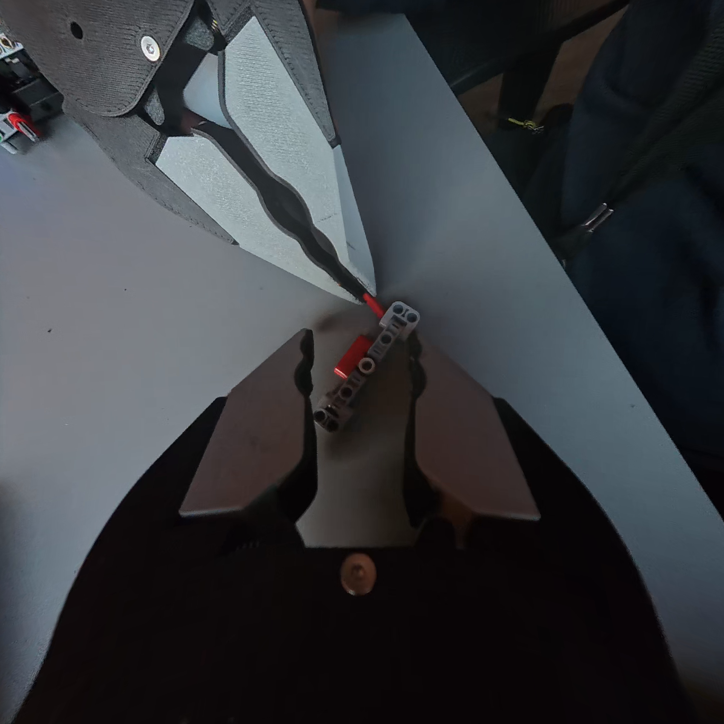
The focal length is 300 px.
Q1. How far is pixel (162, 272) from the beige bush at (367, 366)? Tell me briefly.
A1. Straight line: 5.1 inches.

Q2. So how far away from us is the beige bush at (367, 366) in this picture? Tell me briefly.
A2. The camera is 5.8 inches from the beige bush at (367, 366).

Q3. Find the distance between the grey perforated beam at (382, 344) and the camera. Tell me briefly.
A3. The depth is 5.9 inches.

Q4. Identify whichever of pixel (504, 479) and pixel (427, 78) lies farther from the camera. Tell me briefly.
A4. The farther one is pixel (427, 78).

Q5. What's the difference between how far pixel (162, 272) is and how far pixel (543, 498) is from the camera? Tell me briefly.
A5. Approximately 4.3 inches.

